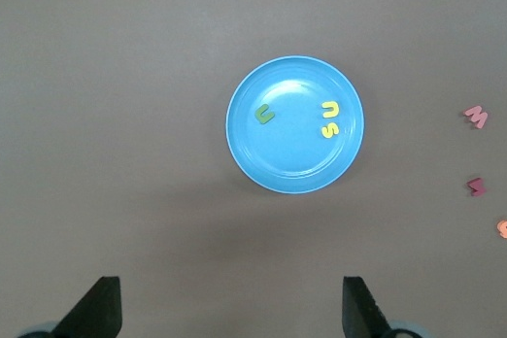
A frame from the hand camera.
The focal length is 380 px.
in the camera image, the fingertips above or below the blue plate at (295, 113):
Below.
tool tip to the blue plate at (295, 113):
40.9 centimeters.
